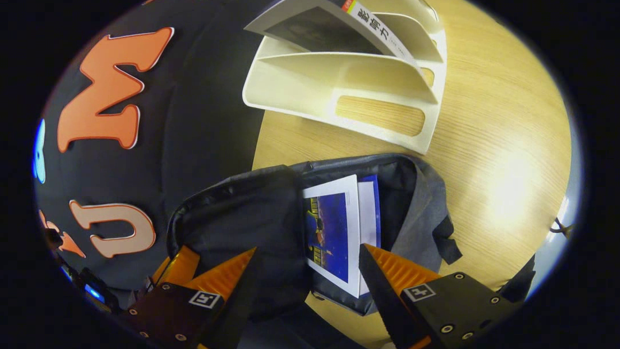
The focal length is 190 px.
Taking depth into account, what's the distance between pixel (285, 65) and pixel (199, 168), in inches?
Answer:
16.9 in
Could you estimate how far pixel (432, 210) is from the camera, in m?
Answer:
0.199 m
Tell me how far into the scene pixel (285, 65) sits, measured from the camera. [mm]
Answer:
252 mm
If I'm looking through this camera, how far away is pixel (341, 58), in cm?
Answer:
18.1 cm
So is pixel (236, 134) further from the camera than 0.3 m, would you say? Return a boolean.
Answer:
True
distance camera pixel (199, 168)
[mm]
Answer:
493 mm
